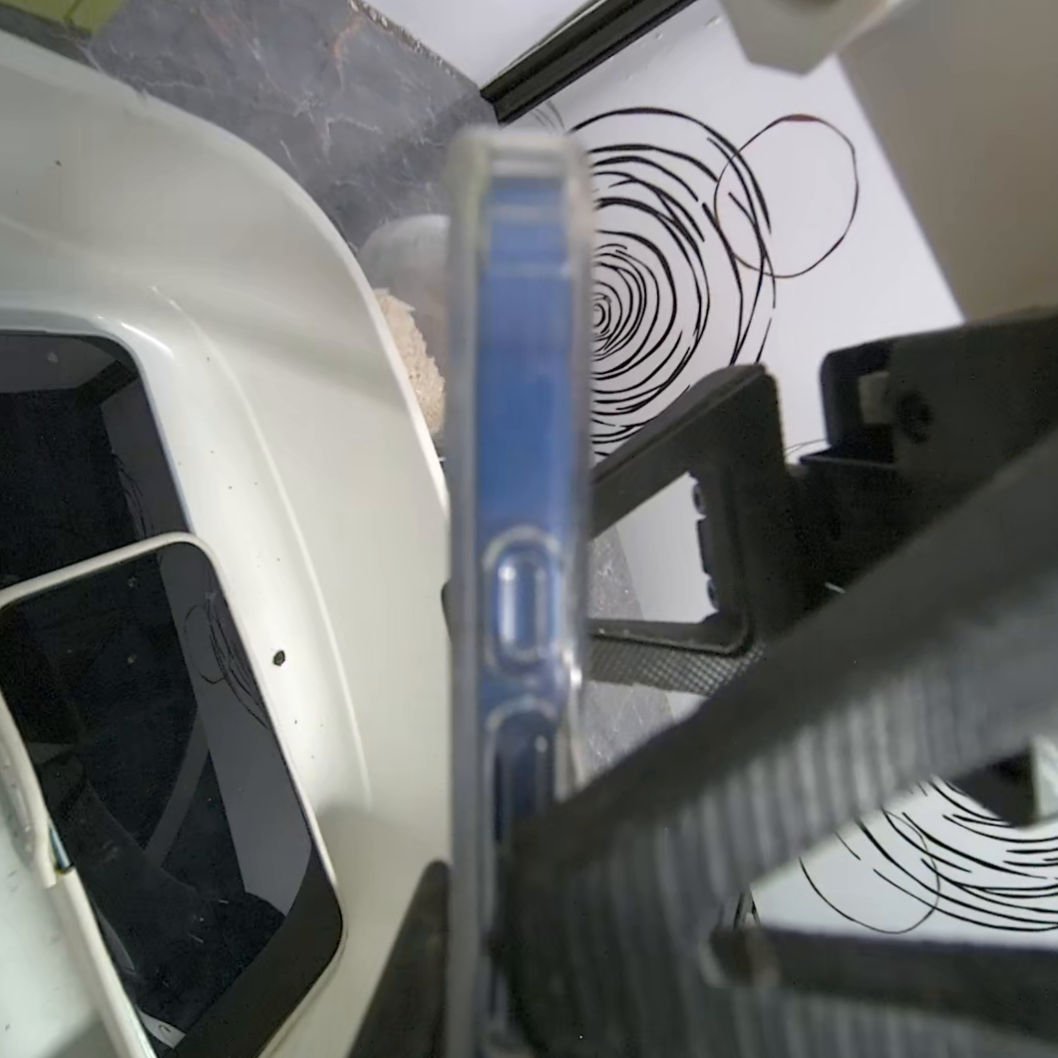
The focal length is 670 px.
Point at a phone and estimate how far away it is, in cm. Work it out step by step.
Position in the image: (164, 828)
Edge pixels: (31, 870), (291, 777)
Size in the image = √((291 − 31)² + (870 − 777)²) = 276 px
Physical size ≈ 7.8 cm
Distance = focal length × physical size ÷ size in the image = 670 × 7.8 ÷ 276 = 18.9 cm
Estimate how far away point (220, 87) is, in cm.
31.5
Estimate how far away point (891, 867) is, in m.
0.612
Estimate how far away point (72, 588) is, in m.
0.189
